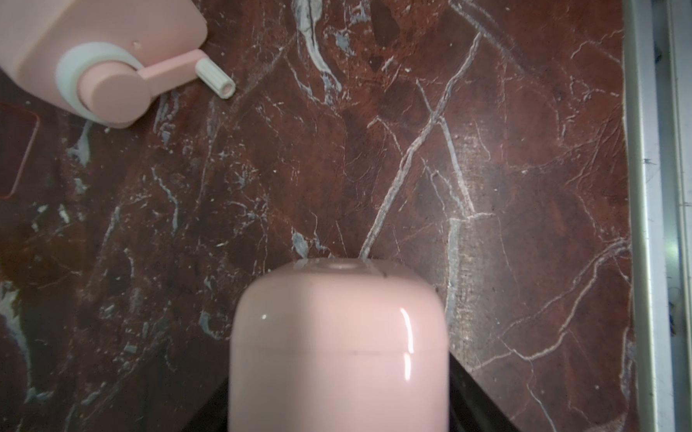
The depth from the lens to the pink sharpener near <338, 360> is 2.3 inches.
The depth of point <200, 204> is 5.8 inches.
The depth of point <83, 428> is 5.6 inches.
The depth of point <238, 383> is 2.5 inches.
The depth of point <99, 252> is 5.8 inches.
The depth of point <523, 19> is 5.7 inches.
